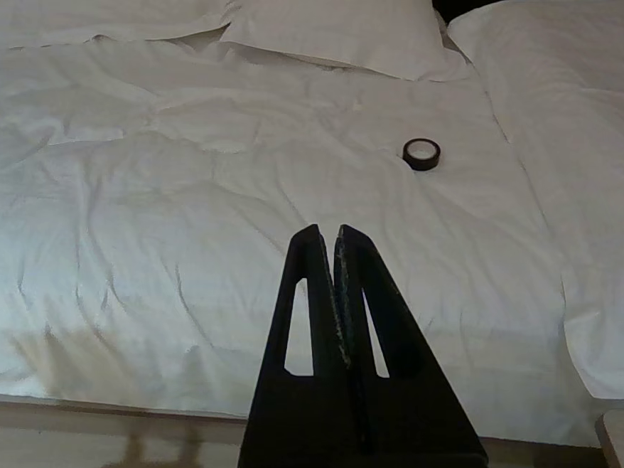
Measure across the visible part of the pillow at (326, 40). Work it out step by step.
Real span ≈ 41.7 cm
Edges: (221, 40), (440, 40)
Span in the image = 440 - 221 = 219 px
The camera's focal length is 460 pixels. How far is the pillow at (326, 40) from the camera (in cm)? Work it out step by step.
Depth = focal length × real span / span in the image = 460 × 41.7 / 219 = 87.6 cm
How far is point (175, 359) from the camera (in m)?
0.565
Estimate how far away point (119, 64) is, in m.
0.894
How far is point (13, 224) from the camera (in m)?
0.576
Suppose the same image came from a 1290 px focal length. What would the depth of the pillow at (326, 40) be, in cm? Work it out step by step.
Depth = focal length × real span / span in the image = 1290 × 41.7 / 219 = 245.6 cm
